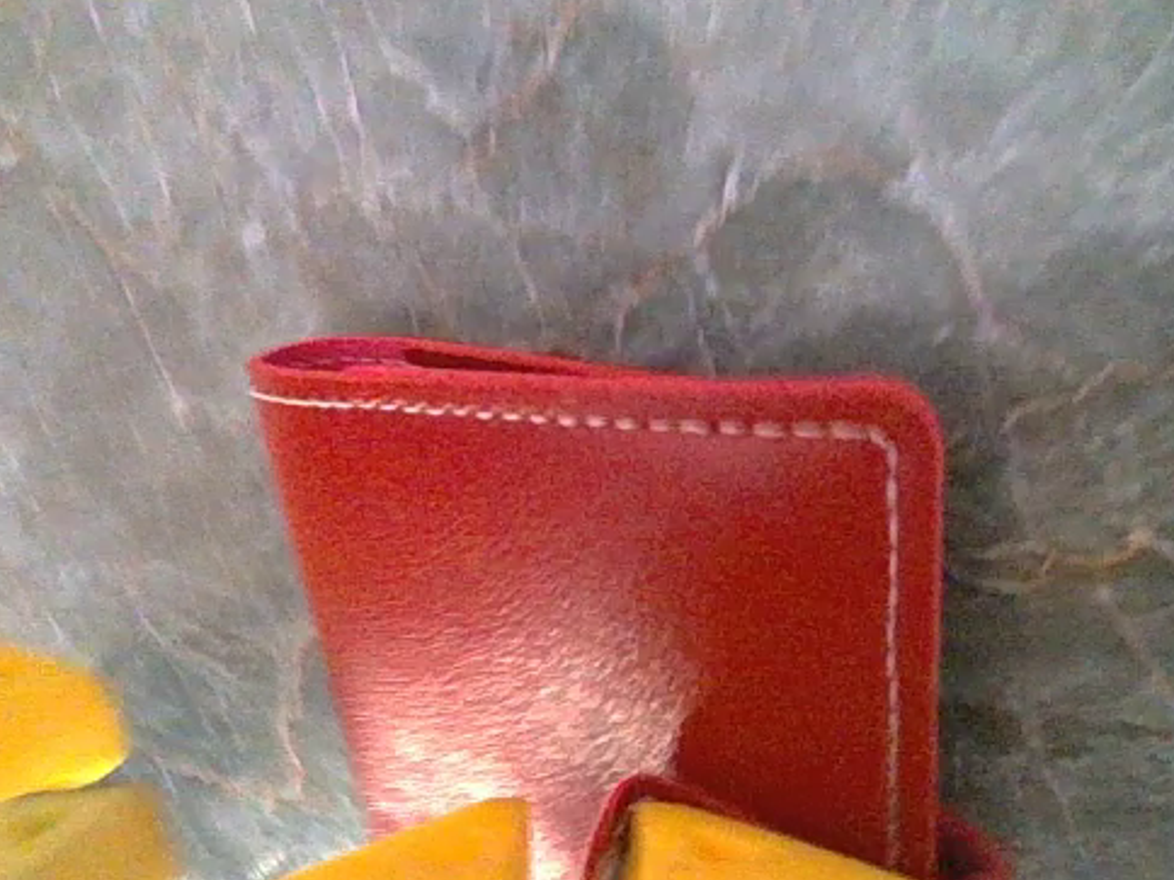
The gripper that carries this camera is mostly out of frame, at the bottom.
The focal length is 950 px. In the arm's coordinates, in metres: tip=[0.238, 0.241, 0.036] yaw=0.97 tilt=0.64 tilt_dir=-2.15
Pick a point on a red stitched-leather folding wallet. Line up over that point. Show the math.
Red stitched-leather folding wallet: at (588, 578)
Where the gripper would land: (598, 835)
Offset right in the picture ≈ -0.004 m
Offset up in the picture ≈ 0.027 m
Picture right, in the arm's axes = (cos(yaw), sin(yaw)) = (cos(0.97), sin(0.97)) = (0.565, 0.825)
Picture up, in the arm's axes = (-sin(yaw), cos(yaw)) = (-0.825, 0.565)
Move = offset right × picture right + offset up × picture up = -0.004 × (0.565, 0.825) + 0.027 × (-0.825, 0.565) = (-0.025, 0.012) m
New position = tip + move = (0.238, 0.241) + (-0.025, 0.012) = (0.213, 0.253) m
Length of the move = √((-0.025)² + 0.012²) = 0.028 m
Lined up before the move (within 0.02 m)? 0.028 ≥ 0.02, so no
